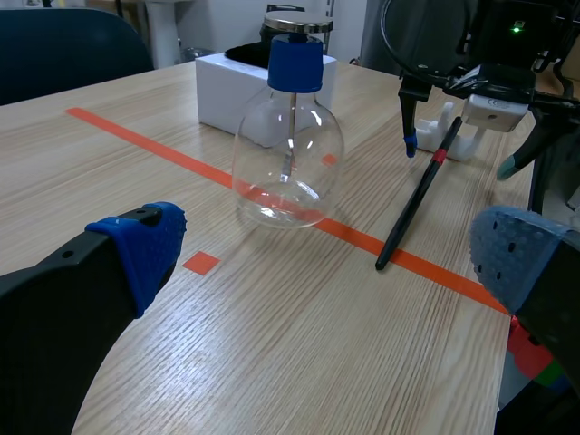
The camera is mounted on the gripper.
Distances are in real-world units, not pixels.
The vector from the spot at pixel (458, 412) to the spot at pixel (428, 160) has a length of 12.1 inches.
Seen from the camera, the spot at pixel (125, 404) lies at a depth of 6.9 inches.
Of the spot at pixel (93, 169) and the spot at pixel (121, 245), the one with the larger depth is the spot at pixel (93, 169).
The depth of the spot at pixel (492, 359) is 8.6 inches.
